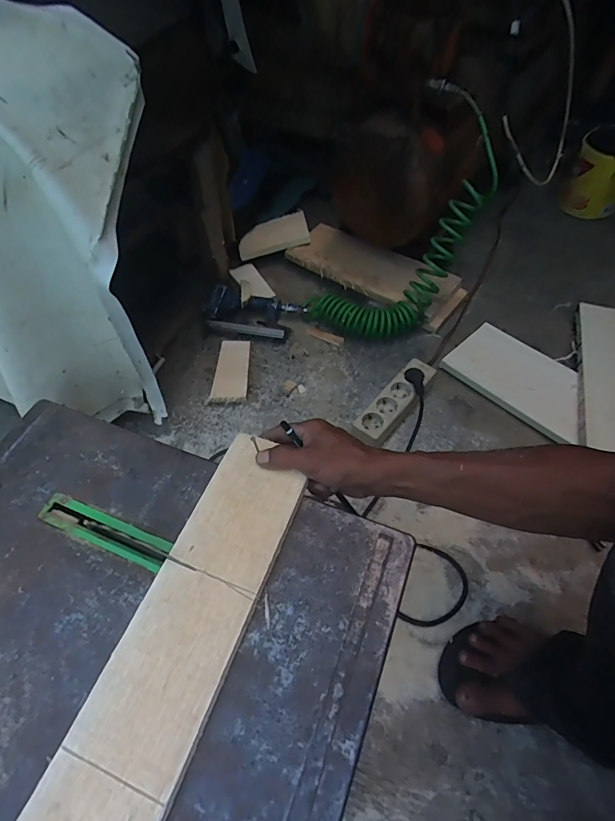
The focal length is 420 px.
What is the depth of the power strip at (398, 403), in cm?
77.8
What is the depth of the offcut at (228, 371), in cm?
86.2
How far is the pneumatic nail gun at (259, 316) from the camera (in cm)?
93.3
